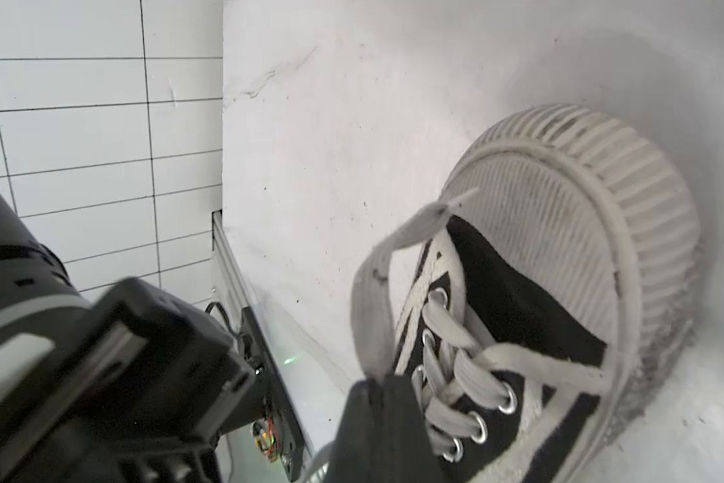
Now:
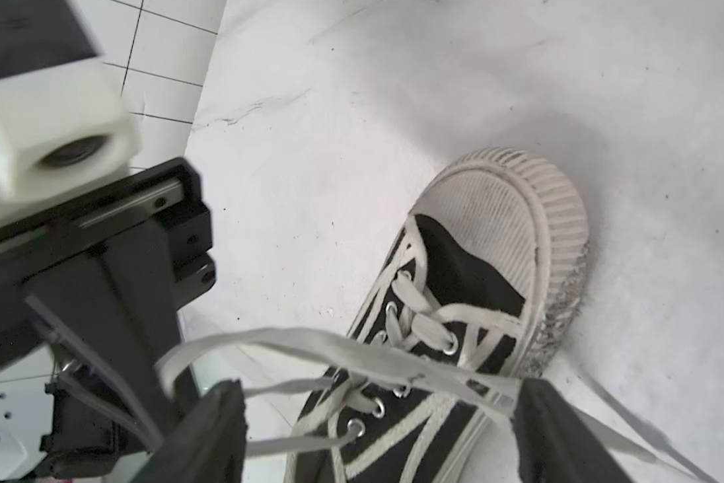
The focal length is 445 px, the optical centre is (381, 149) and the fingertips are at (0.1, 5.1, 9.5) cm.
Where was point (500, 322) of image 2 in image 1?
[572, 376]
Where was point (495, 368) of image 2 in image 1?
[572, 432]
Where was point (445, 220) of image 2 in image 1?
[479, 222]
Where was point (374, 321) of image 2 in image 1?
[410, 352]
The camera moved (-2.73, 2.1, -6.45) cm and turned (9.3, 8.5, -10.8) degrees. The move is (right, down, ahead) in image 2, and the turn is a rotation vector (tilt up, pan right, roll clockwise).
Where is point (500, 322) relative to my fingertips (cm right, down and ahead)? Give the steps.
Match in image 1: (572, 376)
Lens distortion: small
Without the rotation = (572, 376) rotated by (-9.3, -8.5, 10.8) degrees = (460, 491)
Parallax in y = 491 - 322 = 169 px
Pixels from centre = 491 - 149 = 342 px
Depth = (focal length * move down - pixels from centre * move ahead) / parallax = (445 * 2.1 - 342 * (-6.45)) / 169 = (934.5 - (-2205.9)) / 169 = 3140.4 / 169 = 18.6 cm
Right of the camera: about 5.0 cm
Down from the camera: about 6.7 cm
From the fingertips = (right, down, depth) - fingertips = (5.0, 6.7, 18.6) - (0.1, 5.1, 9.5) = (4.9, 1.6, 9.1) cm
Is that point where the fingertips would close? no
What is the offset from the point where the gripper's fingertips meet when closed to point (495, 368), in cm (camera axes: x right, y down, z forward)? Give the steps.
Match in image 1: (572, 432)
Lens distortion: small
Without the rotation = (572, 432) rotated by (-9.3, -8.5, 10.8) degrees = (451, 558)
Parallax in y = 558 - 368 = 190 px
Pixels from centre = 558 - 149 = 409 px
Depth = (focal length * move down - pixels from centre * move ahead) / parallax = (445 * 2.1 - 409 * (-6.45)) / 190 = (934.5 - (-2638.05)) / 190 = 3572.55 / 190 = 18.8 cm
Right of the camera: about 4.8 cm
Down from the camera: about 8.6 cm
From the fingertips = (right, down, depth) - fingertips = (4.8, 8.6, 18.8) - (0.1, 5.1, 9.5) = (4.7, 3.5, 9.3) cm
Is that point where the fingertips would close? no
